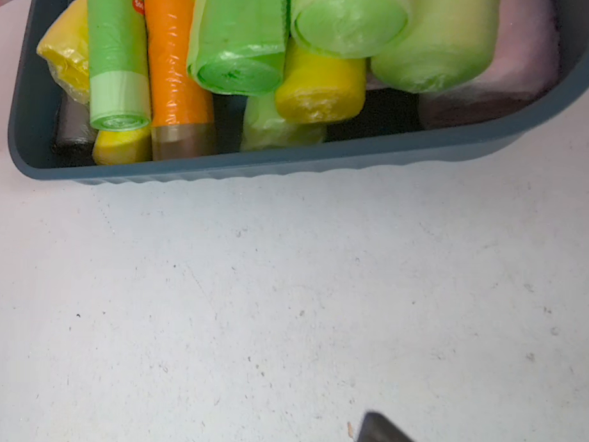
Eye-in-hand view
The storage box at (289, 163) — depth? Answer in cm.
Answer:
23.3 centimeters.
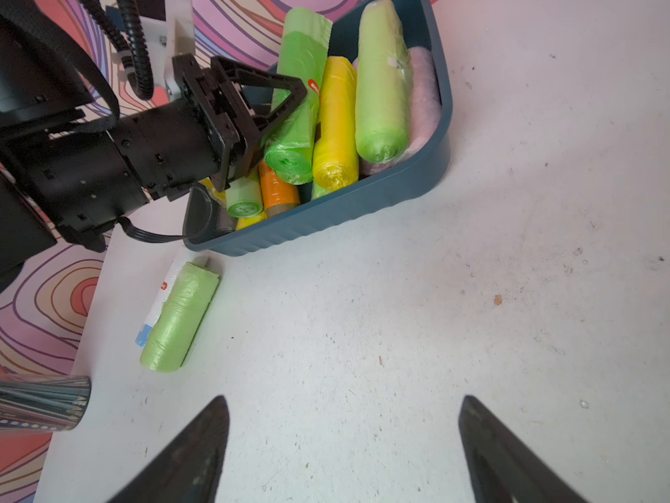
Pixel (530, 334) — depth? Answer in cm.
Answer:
20.3 centimeters.
